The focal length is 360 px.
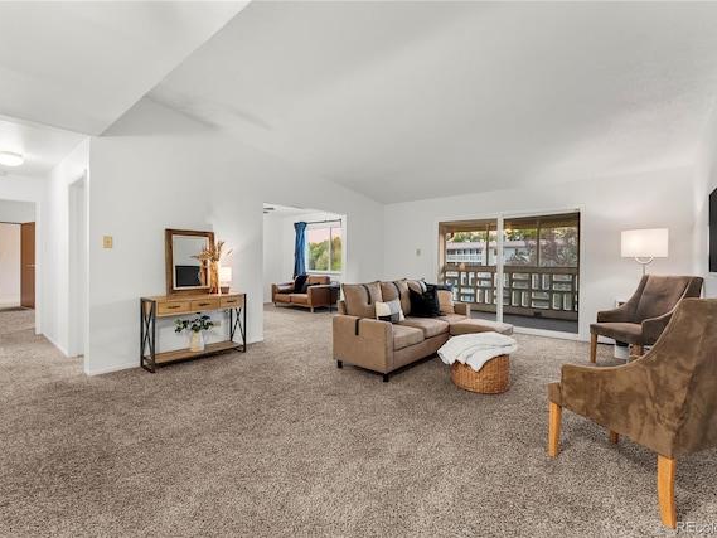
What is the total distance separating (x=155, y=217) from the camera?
13.3 feet

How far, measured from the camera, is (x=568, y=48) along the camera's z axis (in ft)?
8.73

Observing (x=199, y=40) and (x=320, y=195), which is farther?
(x=320, y=195)

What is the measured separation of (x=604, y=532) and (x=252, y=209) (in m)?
4.69

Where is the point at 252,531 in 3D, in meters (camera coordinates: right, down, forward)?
(-0.46, 1.13, 1.56)

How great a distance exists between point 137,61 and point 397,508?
119 inches

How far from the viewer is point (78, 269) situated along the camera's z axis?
436cm

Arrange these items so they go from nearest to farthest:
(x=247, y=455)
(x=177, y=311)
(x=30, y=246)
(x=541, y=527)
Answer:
(x=541, y=527) < (x=247, y=455) < (x=177, y=311) < (x=30, y=246)

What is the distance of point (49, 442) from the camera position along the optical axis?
230 centimetres

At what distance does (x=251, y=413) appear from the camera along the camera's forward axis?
2754 millimetres

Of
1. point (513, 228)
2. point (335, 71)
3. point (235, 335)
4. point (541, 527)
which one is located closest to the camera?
point (541, 527)

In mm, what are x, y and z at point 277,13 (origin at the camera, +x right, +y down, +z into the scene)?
(-552, -1746, 2477)

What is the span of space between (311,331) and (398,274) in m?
2.29

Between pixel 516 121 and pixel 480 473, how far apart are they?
3.37 m

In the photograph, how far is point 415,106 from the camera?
372 cm

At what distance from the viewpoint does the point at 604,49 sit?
104 inches

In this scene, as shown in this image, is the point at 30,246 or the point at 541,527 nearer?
the point at 541,527

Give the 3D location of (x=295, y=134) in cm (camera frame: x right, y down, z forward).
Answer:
(-80, -170, 457)

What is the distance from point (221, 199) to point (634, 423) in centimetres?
454

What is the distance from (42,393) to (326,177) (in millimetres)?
4535

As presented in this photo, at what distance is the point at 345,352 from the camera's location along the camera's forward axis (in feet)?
12.5

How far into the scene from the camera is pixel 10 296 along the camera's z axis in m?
9.89

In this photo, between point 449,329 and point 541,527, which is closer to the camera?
point 541,527
